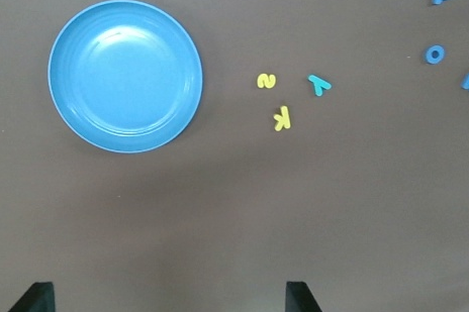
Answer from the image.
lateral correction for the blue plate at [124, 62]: left
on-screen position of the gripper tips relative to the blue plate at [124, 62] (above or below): below
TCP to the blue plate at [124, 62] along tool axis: 14.4in
